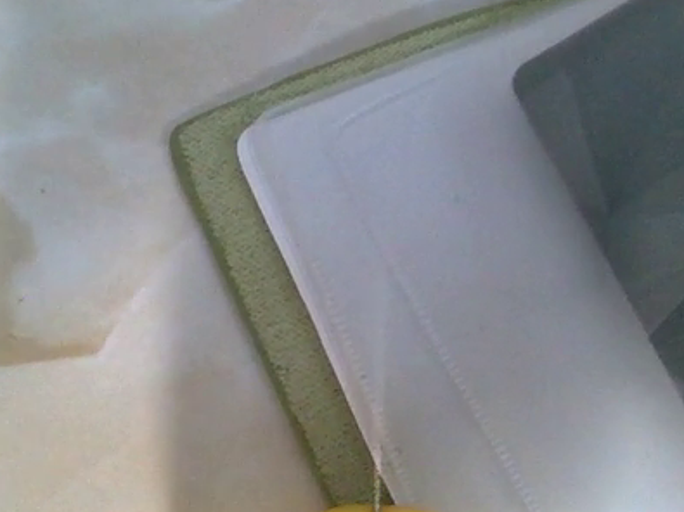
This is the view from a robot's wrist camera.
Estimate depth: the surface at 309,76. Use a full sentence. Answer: Measured from the camera, the surface at 309,76 is 10.6 centimeters away.
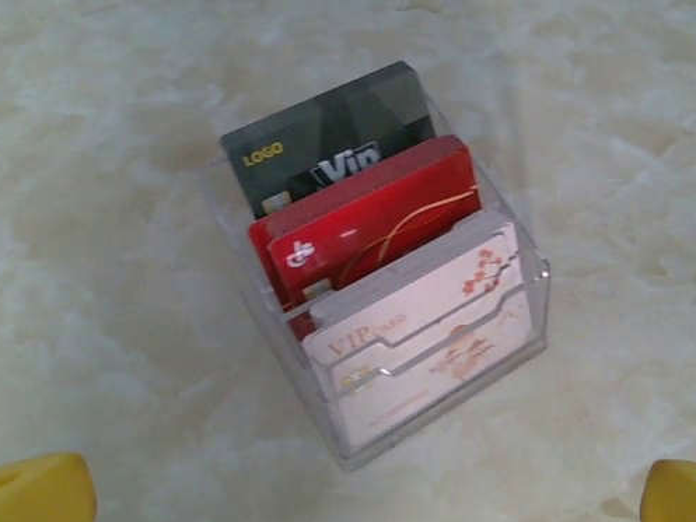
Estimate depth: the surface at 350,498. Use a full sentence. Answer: Measured from the camera, the surface at 350,498 is 21.2 centimeters away.
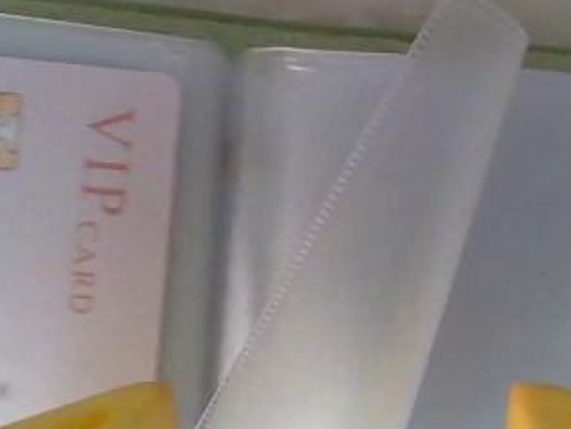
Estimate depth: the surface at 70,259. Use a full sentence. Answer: Measured from the camera, the surface at 70,259 is 11.4 centimeters away.
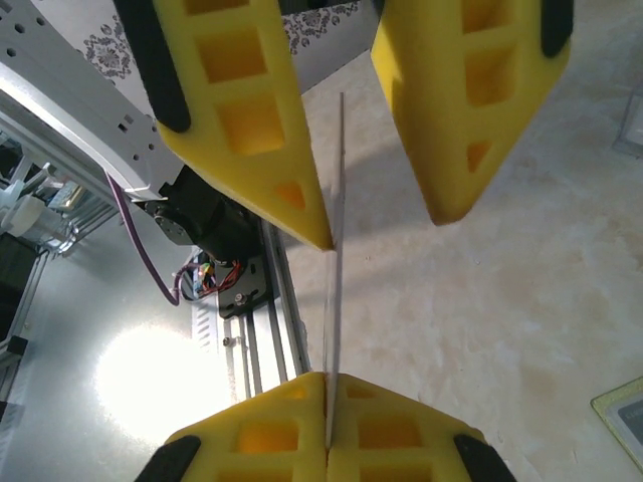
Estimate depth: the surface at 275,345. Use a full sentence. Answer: Measured from the camera, the surface at 275,345 is 40.1 centimeters away.
